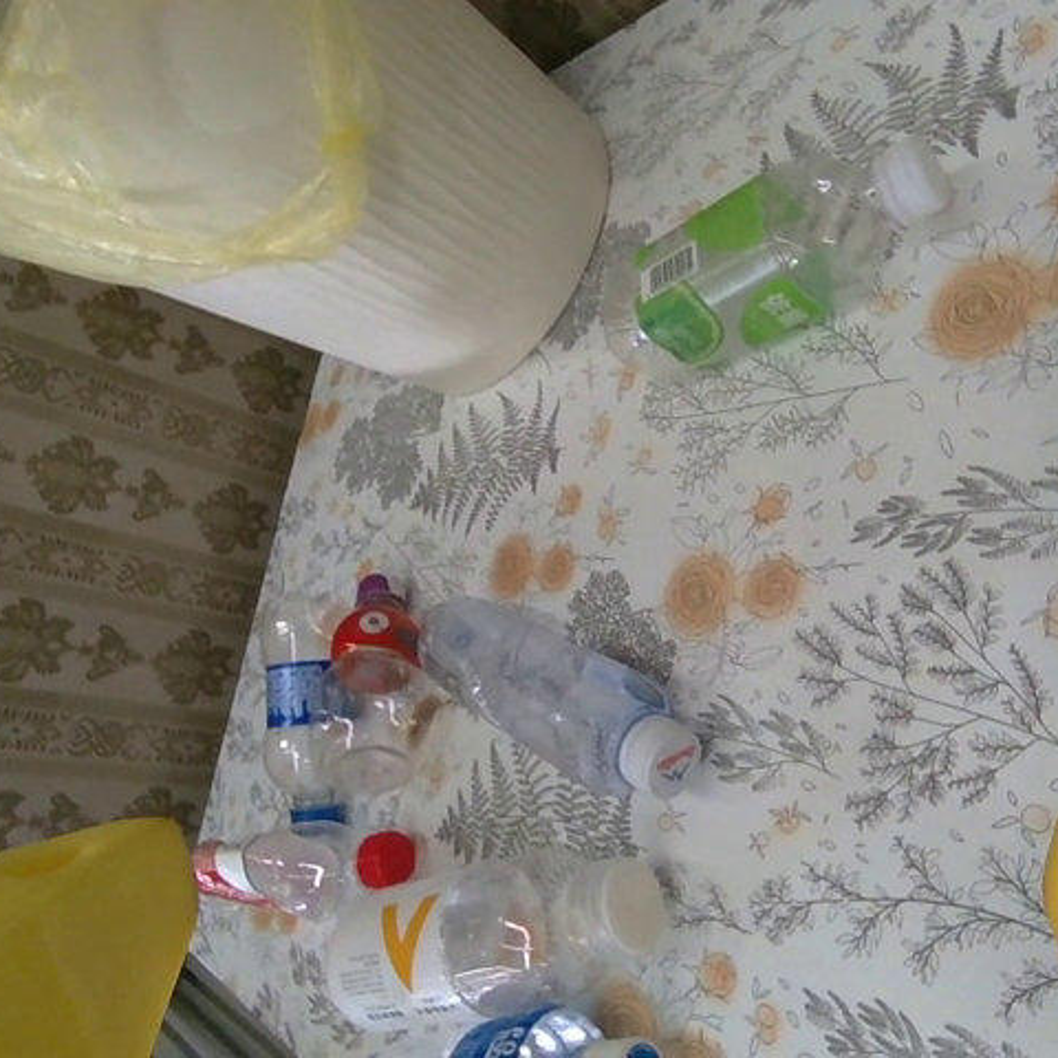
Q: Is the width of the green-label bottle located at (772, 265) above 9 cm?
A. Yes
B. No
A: B
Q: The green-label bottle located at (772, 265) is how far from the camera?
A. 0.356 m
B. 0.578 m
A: A
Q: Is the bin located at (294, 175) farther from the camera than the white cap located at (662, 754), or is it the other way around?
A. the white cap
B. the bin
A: B
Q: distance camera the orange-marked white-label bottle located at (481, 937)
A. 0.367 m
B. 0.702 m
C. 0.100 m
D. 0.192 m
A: A
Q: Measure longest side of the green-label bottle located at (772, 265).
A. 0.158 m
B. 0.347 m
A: A
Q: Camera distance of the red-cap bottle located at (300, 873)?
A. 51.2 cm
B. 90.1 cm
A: A
